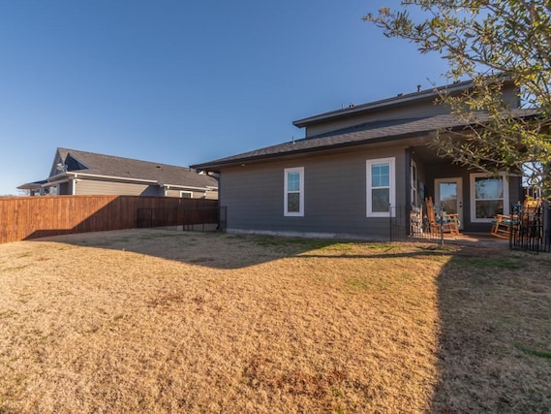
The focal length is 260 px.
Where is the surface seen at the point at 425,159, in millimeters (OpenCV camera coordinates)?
(5419, -1727, 9554)

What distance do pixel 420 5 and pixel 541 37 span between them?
2.85 ft

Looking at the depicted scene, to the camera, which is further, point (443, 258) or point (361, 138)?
point (361, 138)

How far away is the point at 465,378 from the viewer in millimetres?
1816

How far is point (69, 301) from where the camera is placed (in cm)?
320

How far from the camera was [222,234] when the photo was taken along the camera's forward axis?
994cm

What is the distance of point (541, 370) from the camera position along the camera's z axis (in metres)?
1.92

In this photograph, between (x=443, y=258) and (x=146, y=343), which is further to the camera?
(x=443, y=258)

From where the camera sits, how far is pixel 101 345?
220cm

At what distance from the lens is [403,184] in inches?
282

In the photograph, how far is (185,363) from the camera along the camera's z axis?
77.6 inches

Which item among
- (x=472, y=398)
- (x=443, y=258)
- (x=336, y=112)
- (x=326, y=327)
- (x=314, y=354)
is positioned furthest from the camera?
(x=336, y=112)

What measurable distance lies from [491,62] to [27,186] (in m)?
29.6

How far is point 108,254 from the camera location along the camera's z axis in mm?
5995

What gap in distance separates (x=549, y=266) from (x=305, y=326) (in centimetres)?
498

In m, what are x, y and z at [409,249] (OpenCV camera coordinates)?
(3.08, 0.98, 6.08)

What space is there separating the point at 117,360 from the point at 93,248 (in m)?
6.10

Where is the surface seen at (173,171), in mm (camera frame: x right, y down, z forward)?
(-8792, -3096, 21666)

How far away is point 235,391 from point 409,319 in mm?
1942

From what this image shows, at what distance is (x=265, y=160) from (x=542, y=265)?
24.1 feet

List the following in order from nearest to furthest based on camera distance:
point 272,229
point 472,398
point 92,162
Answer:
point 472,398 < point 272,229 < point 92,162

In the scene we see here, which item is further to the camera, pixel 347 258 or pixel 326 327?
pixel 347 258

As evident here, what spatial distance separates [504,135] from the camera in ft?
6.24
